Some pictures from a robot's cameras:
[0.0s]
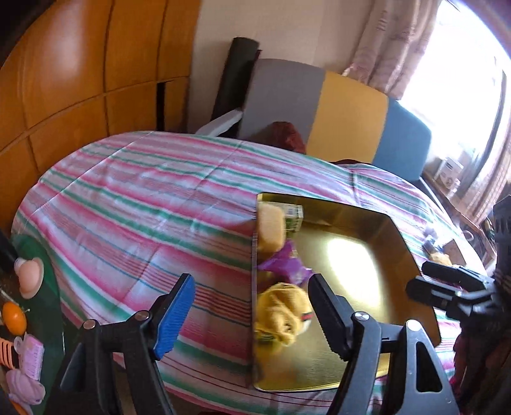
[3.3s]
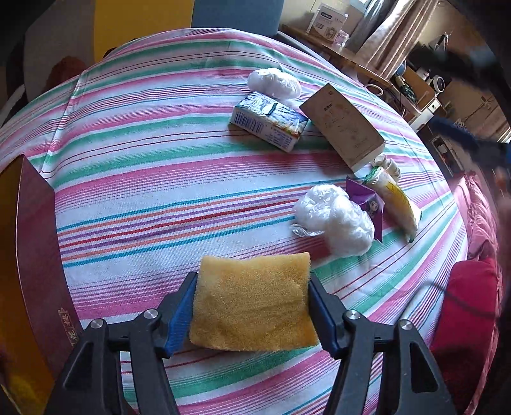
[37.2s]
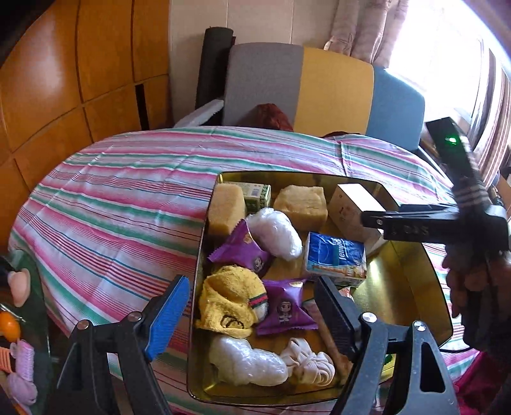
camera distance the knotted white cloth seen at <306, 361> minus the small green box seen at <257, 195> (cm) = -12.5
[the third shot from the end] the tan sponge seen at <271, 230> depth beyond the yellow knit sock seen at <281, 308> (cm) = 7.2
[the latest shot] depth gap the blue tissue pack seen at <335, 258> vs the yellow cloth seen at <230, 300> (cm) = 5.0
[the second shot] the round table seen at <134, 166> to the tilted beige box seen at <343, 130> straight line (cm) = 21.0
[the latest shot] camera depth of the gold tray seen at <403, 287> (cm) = 20.4
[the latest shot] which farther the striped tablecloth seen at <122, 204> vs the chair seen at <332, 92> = chair
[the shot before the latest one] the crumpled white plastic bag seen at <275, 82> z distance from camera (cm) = 20.9
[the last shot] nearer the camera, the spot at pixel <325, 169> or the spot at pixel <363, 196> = spot at pixel <363, 196>
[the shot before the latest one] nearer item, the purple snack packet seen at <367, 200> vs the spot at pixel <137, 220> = spot at pixel <137, 220>
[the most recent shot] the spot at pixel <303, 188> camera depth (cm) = 26.8
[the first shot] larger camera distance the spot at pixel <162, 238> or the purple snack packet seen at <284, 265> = spot at pixel <162, 238>
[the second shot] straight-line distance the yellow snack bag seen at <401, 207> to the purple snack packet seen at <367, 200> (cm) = 8.3
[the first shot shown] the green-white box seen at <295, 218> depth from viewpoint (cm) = 29.7
